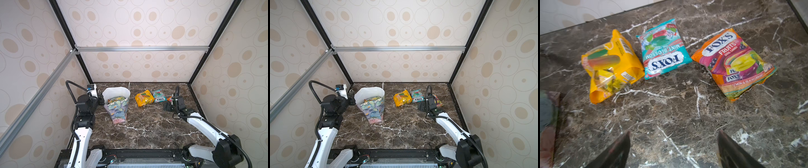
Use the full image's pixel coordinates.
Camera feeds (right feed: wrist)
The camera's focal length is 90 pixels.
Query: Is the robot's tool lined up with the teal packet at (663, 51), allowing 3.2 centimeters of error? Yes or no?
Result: no
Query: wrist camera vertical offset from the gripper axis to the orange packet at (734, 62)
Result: 3.3 centimeters up
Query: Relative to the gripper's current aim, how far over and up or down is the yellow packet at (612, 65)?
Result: 14.6 centimeters left and 2.0 centimeters up
